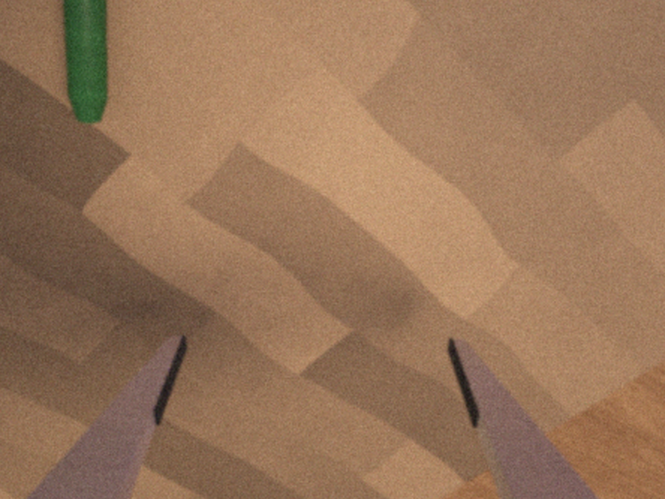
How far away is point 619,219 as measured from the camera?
0.17 meters

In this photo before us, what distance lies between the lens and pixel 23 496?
0.25m

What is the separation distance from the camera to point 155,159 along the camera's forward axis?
160 millimetres

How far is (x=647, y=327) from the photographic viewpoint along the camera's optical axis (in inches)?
7.73

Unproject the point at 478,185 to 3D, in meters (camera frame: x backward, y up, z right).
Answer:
(-0.165, 0.022, 0.049)

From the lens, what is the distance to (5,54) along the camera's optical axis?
5.61 inches

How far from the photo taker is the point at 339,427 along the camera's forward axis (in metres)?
0.22

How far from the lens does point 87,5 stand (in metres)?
0.13

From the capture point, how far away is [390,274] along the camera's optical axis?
0.602ft

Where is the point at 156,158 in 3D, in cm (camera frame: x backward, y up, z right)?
(-16.0, 3.0, -5.8)

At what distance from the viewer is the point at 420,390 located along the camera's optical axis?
0.699 feet

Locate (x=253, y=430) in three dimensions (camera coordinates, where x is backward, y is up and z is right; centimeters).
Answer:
(-22.5, -8.0, -3.5)
